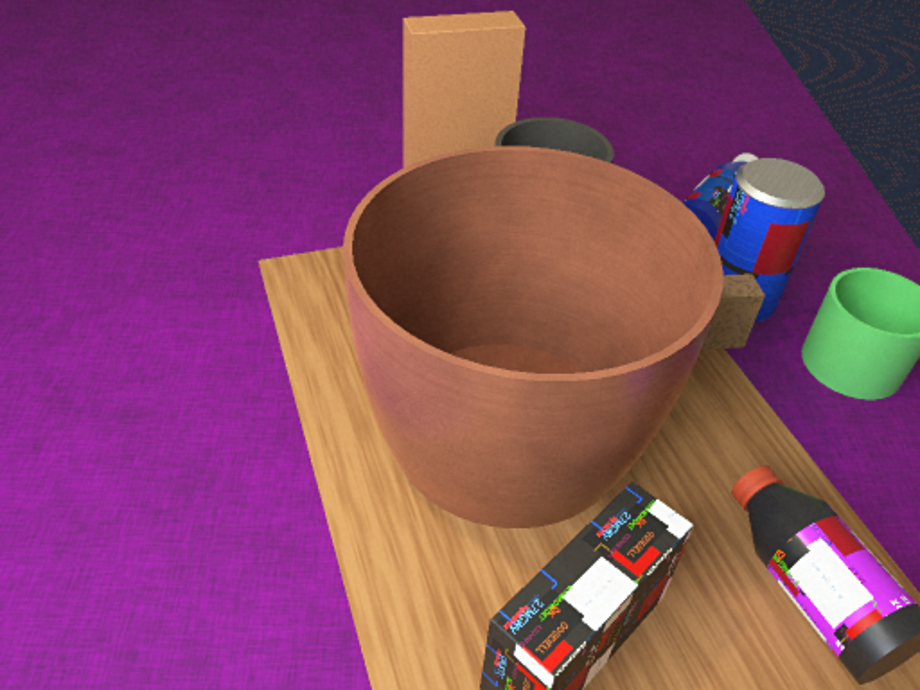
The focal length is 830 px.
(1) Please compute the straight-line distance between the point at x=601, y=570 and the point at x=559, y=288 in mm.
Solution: 247 mm
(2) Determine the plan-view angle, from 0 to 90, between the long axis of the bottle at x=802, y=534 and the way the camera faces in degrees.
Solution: 27°
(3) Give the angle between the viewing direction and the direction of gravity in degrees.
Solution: 46°
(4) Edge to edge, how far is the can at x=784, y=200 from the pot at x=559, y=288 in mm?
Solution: 115 mm
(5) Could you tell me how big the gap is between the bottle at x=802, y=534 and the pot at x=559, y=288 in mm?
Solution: 60 mm
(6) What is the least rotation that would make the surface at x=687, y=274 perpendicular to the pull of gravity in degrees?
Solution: 88°
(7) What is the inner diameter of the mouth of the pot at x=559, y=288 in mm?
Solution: 207 mm
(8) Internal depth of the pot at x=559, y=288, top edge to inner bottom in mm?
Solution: 158 mm
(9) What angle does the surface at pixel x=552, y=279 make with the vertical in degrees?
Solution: 10°
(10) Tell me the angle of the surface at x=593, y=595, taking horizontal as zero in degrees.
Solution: 0°
